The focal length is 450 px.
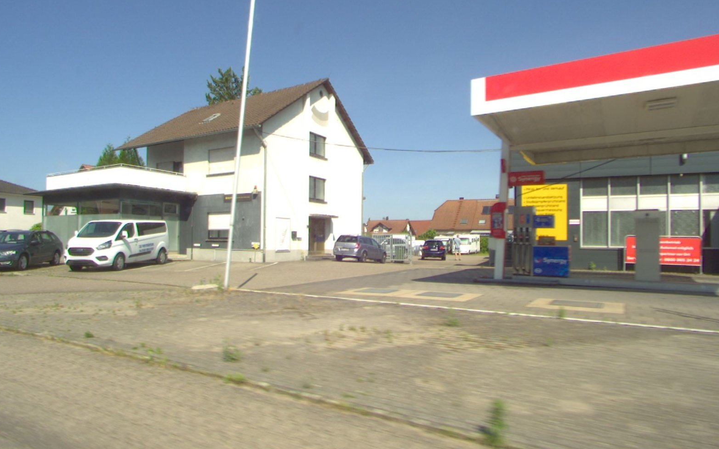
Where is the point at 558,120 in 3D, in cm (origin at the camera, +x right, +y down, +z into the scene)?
(508, -255, 1178)

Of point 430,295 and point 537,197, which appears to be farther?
point 537,197

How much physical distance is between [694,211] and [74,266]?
983 inches

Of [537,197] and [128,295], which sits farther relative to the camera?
[537,197]

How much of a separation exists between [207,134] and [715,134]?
67.7 feet

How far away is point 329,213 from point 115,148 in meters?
13.9

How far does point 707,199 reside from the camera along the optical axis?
61.7ft

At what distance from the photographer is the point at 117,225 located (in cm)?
1991

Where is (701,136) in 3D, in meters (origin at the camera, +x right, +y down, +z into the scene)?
(9.95, -2.47, 13.65)

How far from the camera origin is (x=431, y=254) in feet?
107

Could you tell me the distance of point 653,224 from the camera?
1217cm

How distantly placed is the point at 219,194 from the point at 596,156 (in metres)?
17.4

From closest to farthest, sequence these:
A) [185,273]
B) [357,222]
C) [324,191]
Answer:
[185,273] < [324,191] < [357,222]

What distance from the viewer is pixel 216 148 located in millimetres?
23805

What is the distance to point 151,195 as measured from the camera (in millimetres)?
22751

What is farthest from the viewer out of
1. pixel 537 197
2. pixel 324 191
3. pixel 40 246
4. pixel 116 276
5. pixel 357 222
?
pixel 357 222

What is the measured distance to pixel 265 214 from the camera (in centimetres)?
2205

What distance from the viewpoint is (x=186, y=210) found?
80.7ft

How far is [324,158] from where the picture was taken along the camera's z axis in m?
26.8

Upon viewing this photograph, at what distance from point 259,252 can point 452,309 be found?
1613cm

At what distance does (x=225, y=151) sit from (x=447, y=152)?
455 inches

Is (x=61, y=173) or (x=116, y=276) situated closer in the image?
(x=116, y=276)

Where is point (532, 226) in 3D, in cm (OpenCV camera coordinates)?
(500, 5, 1330)
